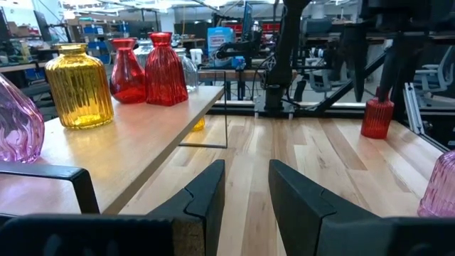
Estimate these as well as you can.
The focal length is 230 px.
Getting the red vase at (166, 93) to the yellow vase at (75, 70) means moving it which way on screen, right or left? left
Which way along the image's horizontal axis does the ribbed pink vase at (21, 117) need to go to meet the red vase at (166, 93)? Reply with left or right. right
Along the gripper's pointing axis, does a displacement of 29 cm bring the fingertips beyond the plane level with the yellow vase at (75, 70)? Yes.
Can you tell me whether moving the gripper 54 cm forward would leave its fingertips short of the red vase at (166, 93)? No.
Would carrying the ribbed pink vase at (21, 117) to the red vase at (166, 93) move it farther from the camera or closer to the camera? farther
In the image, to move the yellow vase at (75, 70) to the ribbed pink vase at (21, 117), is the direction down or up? down
